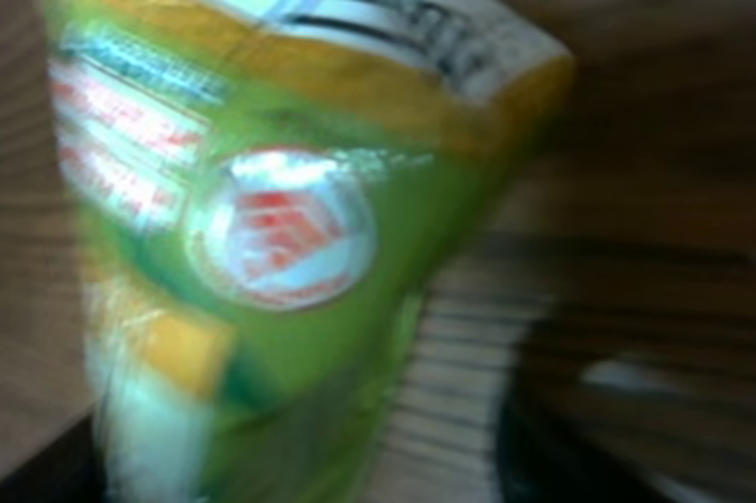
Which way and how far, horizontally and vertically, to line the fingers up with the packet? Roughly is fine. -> You'd go 0 inches to the left and 2 inches up.
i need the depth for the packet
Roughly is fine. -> It's about 2 inches away.
